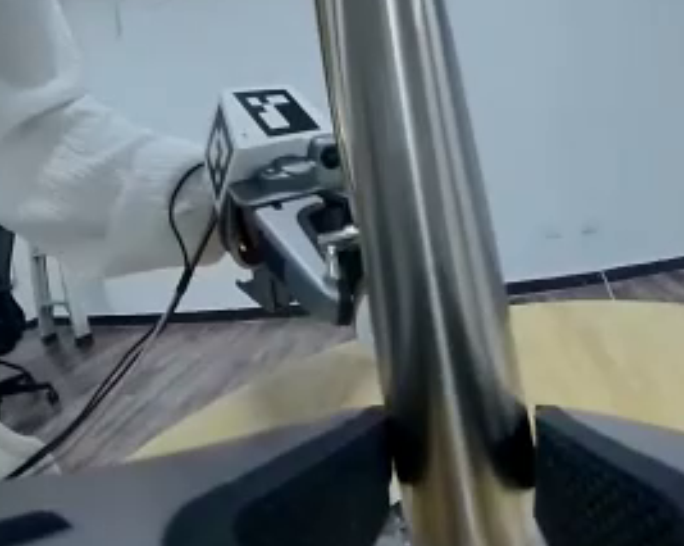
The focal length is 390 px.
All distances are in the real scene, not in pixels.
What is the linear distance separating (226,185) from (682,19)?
97.71 inches

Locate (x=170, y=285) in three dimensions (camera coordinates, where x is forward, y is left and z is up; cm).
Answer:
(283.7, 123.6, -10.6)

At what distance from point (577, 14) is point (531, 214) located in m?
1.150

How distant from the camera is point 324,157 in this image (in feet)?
0.899

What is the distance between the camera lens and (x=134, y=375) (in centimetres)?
223.3

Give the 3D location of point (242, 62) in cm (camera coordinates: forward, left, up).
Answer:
(217.4, 65.5, 122.5)

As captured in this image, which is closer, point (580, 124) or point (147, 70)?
point (580, 124)

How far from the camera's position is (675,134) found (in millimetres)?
1487

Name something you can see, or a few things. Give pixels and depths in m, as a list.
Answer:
- upright pole [418,244]: 0.079 m

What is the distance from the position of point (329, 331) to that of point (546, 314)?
196.5 centimetres

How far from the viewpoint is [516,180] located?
1879 mm

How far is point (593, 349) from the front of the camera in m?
0.268

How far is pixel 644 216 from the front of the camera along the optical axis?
1.686 metres

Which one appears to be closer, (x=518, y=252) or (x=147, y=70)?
(x=518, y=252)

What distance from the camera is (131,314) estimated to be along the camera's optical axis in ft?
10.049

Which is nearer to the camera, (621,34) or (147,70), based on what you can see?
(621,34)

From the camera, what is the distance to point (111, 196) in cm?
32.7

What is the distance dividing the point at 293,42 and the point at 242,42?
342 mm
